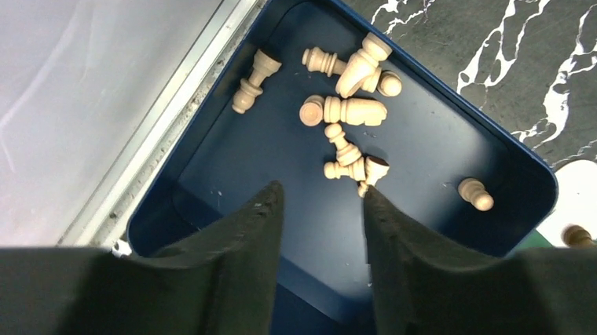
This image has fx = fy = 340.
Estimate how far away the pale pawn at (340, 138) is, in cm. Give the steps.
Real size ≈ 2.8 cm
Opposite edges: (333, 124), (352, 162)
Size in the image = √((352 − 333)² + (162 − 124)²) = 42 px
Depth = focal length × real size ÷ size in the image = 340 × 2.8 ÷ 42 = 22.7 cm
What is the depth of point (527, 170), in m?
0.202
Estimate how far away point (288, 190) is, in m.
0.243
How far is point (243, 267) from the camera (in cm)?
7.5
